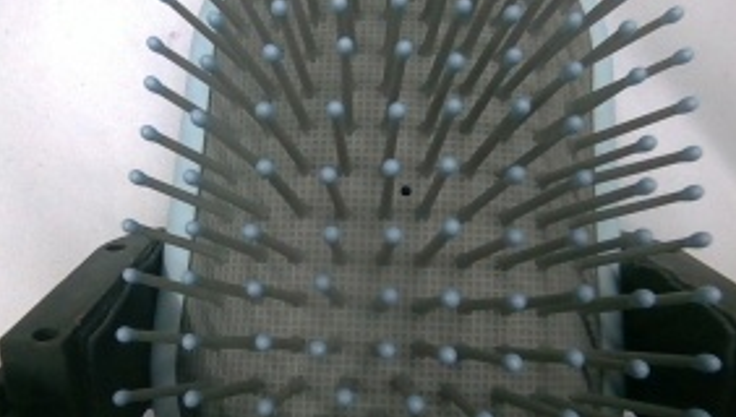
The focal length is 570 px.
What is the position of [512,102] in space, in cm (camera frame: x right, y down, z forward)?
(2.1, -1.5, 8.4)

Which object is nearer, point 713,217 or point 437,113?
point 437,113

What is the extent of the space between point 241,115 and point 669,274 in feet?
0.206

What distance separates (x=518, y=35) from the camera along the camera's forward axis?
0.083 metres

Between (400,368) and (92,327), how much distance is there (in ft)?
0.127

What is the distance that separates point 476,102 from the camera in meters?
0.082

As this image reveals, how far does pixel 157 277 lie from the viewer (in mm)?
70

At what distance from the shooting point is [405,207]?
8.0 cm

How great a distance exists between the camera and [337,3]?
0.252ft

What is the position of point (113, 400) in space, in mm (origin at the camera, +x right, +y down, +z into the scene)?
(-29, 22, 62)

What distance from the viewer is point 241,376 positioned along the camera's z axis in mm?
74

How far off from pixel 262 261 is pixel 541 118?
0.147 ft

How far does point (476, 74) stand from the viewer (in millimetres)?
82

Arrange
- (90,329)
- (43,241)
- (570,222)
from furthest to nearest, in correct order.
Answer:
1. (43,241)
2. (570,222)
3. (90,329)

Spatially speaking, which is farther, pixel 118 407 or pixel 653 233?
pixel 653 233

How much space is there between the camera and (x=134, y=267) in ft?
0.232

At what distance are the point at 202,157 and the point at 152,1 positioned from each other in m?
0.054

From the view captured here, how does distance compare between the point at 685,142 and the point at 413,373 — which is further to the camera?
the point at 685,142

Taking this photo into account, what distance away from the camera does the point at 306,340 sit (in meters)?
0.075

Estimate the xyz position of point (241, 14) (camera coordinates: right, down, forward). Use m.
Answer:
(-0.020, -0.031, 0.091)

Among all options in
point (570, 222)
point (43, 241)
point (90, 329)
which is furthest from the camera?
point (43, 241)

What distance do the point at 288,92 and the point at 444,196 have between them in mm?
26
